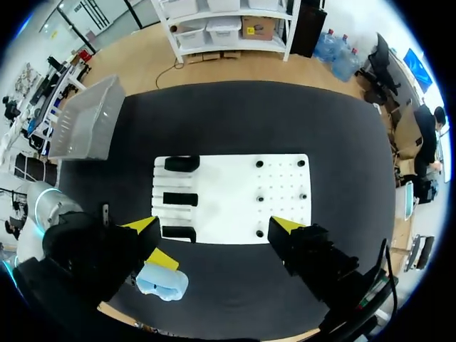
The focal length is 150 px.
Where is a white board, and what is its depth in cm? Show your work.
Pixel: (229, 183)
Opposite edges: (230, 155), (232, 244)
Span in the image = sqrt((232 - 230)**2 + (244 - 155)**2) = 89 px
True span ~ 15.5 cm
Distance from the camera = focal length * true span / span in the image = 150 * 15.5 / 89 = 26.1 cm
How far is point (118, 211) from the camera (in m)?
0.274
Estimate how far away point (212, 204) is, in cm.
25.1
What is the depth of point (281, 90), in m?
0.295
